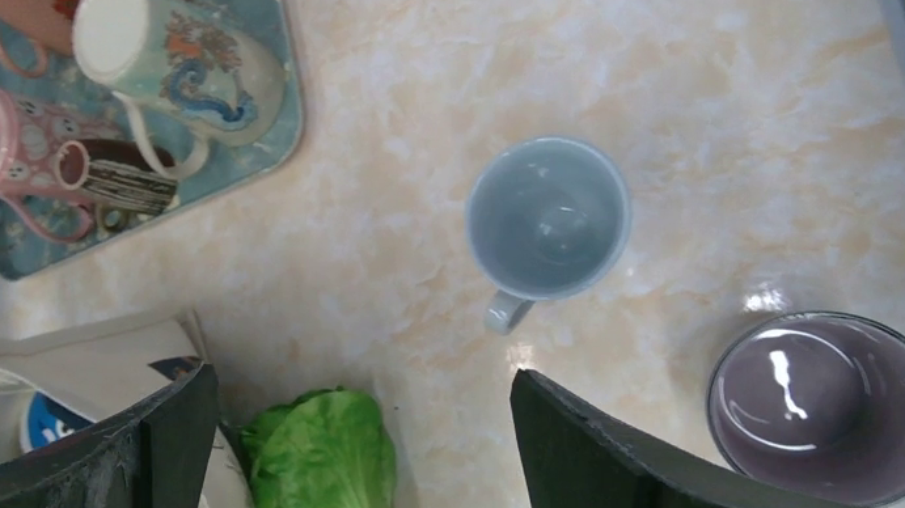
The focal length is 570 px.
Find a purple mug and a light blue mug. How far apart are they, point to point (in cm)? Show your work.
Purple mug: pixel (820, 405), depth ≈ 31.5 cm
Light blue mug: pixel (548, 219), depth ≈ 36.9 cm
Difference in the image plane ≈ 17.8 cm
Depth difference = 36.9 - 31.5 = 5.4 cm
Distance = sqrt(difference in the image plane^2 + depth difference^2) = sqrt(17.8^2 + 5.4^2) = 18.6 cm
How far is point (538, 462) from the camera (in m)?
0.126
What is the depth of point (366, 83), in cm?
45.4
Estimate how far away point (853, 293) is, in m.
0.313
